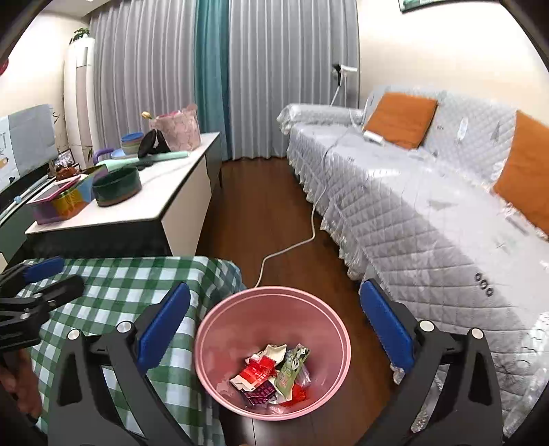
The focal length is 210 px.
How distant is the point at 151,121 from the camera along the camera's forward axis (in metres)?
0.745

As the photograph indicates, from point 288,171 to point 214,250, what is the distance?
1.150 meters

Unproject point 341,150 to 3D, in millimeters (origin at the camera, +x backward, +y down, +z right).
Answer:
(-782, -299, 269)

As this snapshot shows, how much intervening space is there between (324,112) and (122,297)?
172.7cm

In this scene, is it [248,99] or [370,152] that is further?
[248,99]

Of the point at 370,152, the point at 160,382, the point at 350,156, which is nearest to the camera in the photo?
the point at 160,382

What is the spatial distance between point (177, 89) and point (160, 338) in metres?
2.274

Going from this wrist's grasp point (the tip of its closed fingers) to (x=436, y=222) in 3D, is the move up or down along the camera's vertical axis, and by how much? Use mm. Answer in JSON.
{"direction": "up", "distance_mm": 41}

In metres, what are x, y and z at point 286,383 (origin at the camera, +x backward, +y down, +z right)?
(-0.341, 0.321, 0.024)

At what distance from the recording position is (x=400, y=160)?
0.693m

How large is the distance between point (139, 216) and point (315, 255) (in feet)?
2.323

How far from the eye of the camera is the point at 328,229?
0.866 metres

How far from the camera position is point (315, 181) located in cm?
100.6

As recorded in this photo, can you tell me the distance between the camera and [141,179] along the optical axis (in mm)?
551

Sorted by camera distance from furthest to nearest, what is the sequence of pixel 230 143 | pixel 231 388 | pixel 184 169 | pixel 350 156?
pixel 230 143 → pixel 350 156 → pixel 184 169 → pixel 231 388

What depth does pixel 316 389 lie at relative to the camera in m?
0.339

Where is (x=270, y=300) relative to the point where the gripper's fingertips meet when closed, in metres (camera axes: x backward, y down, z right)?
(-0.263, 0.110, -0.008)

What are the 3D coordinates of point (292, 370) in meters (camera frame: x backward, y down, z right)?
(-0.353, 0.296, 0.038)

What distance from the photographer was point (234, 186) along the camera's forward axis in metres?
1.550

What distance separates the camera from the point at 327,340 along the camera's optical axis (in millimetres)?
339

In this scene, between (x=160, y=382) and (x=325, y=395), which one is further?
(x=325, y=395)

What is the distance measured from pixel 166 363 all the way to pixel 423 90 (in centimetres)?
162.4

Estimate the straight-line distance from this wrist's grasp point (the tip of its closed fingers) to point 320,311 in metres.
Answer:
0.267

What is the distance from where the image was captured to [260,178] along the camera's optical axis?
167.1 centimetres

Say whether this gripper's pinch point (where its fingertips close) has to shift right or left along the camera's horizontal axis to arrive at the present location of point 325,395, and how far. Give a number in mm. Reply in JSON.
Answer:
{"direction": "right", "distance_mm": 71}

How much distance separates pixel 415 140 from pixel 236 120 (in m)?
1.647

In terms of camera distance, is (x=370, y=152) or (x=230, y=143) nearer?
(x=370, y=152)
